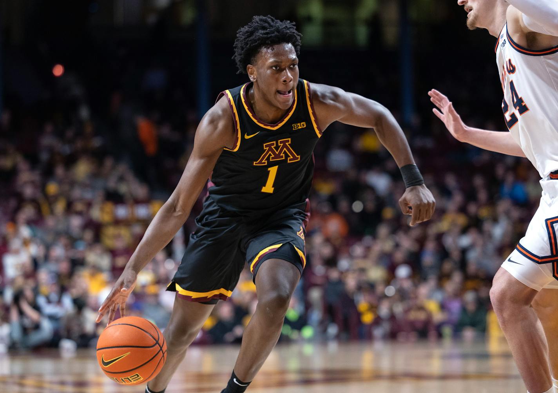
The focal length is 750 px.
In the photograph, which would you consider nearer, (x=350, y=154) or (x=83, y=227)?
(x=83, y=227)

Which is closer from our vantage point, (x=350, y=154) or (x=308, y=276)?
(x=308, y=276)

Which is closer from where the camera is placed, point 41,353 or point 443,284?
point 41,353

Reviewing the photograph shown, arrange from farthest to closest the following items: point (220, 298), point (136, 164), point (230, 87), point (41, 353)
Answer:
point (230, 87) → point (136, 164) → point (41, 353) → point (220, 298)

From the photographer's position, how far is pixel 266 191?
461 centimetres

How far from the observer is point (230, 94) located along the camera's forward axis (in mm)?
4465

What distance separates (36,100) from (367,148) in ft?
25.4

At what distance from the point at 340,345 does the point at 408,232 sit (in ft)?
12.1

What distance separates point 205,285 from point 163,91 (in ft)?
44.8

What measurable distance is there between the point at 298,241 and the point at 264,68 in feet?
3.41

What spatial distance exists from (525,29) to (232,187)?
200 cm

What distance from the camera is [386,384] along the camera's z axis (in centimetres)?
655

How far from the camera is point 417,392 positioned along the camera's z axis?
235 inches

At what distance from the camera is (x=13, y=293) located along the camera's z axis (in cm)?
1077

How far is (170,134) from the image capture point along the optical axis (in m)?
16.2

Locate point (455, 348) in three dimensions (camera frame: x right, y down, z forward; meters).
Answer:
(2.50, 2.15, 10.57)

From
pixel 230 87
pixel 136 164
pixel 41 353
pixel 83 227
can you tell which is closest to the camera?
pixel 41 353

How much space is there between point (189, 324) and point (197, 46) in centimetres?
1312

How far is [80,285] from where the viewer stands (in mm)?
11062

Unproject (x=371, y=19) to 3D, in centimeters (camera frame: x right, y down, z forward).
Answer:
(252, -485, 2044)

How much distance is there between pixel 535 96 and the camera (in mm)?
3510

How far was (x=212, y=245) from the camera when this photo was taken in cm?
460

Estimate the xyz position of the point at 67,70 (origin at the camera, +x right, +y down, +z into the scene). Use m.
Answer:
(-4.79, -2.84, 16.89)
